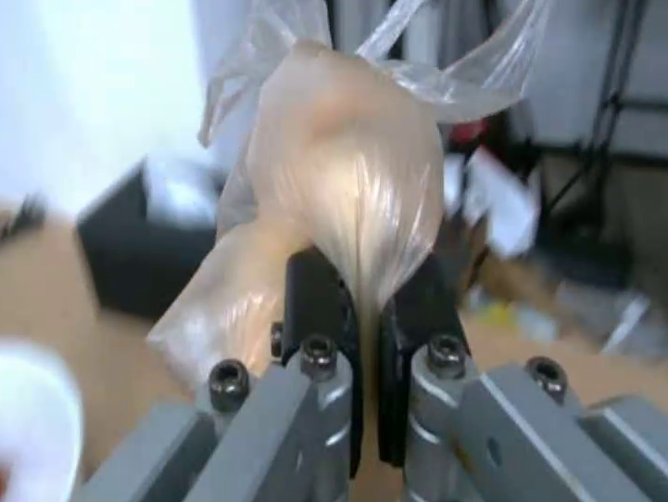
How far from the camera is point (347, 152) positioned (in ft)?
0.389

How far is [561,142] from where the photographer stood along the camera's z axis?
8.092 ft

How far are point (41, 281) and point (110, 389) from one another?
212 millimetres

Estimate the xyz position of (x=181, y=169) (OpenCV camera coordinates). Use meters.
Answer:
(-0.179, -0.071, 0.517)

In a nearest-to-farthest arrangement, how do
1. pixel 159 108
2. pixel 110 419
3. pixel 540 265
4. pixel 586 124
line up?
1. pixel 110 419
2. pixel 159 108
3. pixel 540 265
4. pixel 586 124

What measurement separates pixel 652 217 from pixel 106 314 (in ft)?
7.450

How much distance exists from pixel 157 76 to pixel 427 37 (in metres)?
1.067

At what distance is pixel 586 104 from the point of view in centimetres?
234.2

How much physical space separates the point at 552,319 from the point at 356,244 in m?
1.465

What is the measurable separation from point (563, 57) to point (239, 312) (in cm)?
257.9

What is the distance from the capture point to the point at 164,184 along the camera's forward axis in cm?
49.4

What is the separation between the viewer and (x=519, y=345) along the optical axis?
47.3 cm

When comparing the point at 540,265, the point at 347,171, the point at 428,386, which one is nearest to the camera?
the point at 428,386

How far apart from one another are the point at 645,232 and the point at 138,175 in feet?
6.981

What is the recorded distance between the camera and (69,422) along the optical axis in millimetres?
315

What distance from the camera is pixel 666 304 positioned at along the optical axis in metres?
1.671

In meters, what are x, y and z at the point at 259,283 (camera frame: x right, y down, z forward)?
(-0.021, 0.007, 0.126)

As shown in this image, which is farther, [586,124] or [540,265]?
[586,124]

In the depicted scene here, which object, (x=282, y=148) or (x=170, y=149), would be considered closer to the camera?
(x=282, y=148)

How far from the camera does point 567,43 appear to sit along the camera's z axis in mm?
2262

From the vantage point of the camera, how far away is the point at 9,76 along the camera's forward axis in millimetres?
590

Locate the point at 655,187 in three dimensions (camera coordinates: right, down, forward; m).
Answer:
(1.533, -0.226, 2.197)

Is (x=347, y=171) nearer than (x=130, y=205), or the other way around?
(x=347, y=171)
